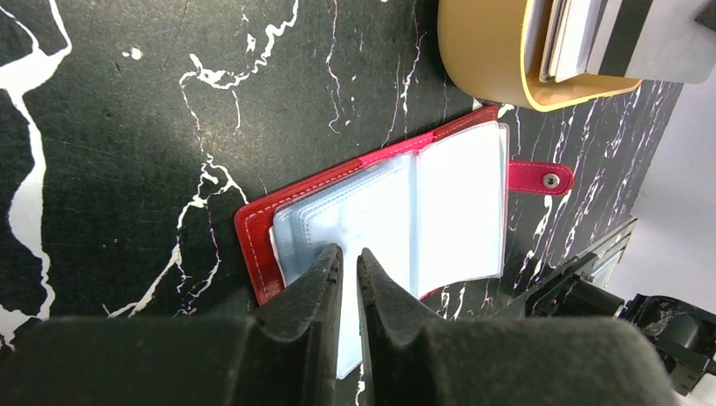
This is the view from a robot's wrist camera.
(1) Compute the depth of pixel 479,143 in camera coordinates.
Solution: The camera's distance to pixel 479,143 comes out to 8 in.
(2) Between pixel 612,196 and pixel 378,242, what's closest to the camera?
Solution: In the comparison between pixel 612,196 and pixel 378,242, the closer to the camera is pixel 378,242.
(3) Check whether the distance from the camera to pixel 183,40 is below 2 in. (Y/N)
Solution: N
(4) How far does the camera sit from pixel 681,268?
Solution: The z-distance from the camera to pixel 681,268 is 24 in.
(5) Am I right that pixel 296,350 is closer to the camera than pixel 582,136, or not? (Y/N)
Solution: Y
